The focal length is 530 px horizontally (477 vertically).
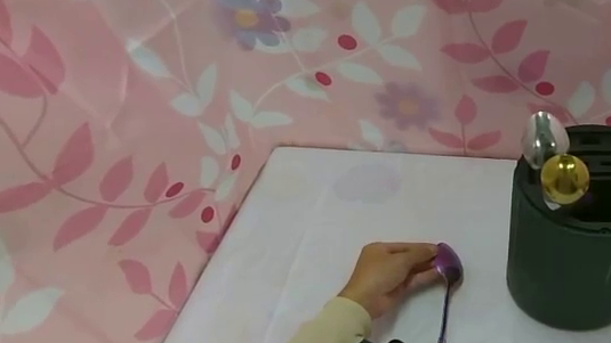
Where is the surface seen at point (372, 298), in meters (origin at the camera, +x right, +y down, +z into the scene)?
(0.066, 0.146, 0.553)

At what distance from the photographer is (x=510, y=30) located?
1.913 feet

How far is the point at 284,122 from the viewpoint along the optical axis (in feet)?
2.797

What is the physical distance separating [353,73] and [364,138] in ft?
0.435

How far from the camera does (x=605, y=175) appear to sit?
0.431m

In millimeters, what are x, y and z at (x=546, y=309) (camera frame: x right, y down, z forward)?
(254, 168, 532)

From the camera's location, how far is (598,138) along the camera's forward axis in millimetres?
474

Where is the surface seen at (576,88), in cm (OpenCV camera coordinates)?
(32.9, -11.9, 61.2)

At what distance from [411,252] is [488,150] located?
253mm

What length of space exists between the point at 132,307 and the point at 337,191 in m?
0.294

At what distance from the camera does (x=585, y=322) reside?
0.504 meters

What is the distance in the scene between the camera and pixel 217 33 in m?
0.736

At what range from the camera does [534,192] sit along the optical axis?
437mm

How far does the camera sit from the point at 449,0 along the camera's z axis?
0.583 meters

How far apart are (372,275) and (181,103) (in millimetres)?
306

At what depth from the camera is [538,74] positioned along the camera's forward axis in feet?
2.036
